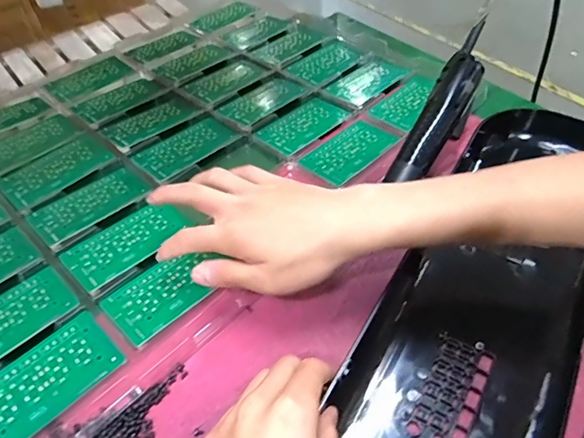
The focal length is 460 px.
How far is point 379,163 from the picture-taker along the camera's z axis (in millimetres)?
468

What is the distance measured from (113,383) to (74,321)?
6.4 centimetres

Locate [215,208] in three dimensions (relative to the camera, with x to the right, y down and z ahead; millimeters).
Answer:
(-57, -8, 346)

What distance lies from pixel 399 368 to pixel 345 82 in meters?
0.369

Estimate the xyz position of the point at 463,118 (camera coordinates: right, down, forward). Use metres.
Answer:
(0.170, -0.100, 0.448)

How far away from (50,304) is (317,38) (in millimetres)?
498

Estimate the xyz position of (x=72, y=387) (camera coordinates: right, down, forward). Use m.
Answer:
(-0.158, 0.121, 0.333)

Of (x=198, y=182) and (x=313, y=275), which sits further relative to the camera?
(x=198, y=182)

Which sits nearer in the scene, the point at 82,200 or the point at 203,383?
the point at 203,383

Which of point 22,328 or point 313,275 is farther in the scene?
point 22,328

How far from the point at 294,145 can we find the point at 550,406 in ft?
1.081

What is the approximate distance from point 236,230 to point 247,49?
0.405 m

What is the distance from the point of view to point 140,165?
0.489m

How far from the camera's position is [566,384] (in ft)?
1.065

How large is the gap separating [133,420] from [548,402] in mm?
294

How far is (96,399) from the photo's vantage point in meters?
0.335

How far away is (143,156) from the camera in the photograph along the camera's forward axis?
49.7cm

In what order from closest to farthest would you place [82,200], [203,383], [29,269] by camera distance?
[203,383]
[29,269]
[82,200]

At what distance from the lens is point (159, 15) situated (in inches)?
79.82

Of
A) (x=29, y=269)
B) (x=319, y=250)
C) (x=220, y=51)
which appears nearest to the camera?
(x=319, y=250)

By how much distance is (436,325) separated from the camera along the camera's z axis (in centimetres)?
44.7

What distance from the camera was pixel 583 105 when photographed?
1801 millimetres

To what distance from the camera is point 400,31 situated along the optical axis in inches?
84.59
